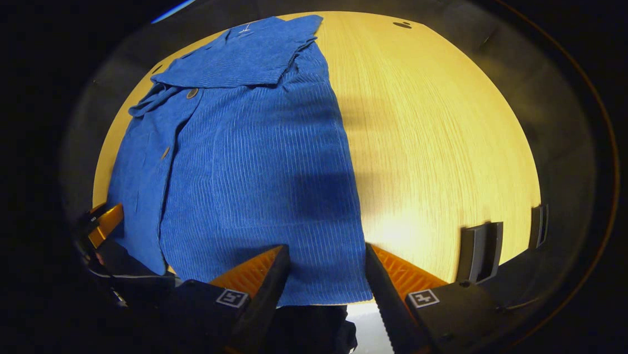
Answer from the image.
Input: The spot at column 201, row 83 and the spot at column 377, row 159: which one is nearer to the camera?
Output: It looks like the spot at column 377, row 159 is nearer.
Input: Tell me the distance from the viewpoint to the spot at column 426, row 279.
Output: Depth: 7.5 cm.
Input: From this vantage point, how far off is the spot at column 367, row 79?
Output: Somewhere near 18.0 cm.
